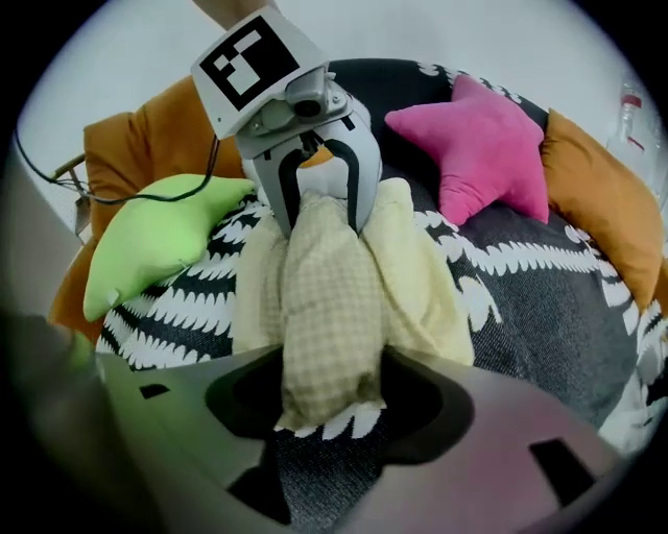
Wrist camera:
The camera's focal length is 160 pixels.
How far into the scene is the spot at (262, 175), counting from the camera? Its depth is about 12.4 centimeters.
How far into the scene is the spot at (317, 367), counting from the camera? Its depth is about 7.1 centimeters.
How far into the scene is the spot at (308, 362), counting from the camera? Its depth is about 7.2 centimeters.
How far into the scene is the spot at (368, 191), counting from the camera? Its depth is about 12.1 centimeters.
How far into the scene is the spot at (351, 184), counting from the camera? Its depth is about 12.4 centimeters.
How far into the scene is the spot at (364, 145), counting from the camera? Its depth is about 10.7 centimeters.
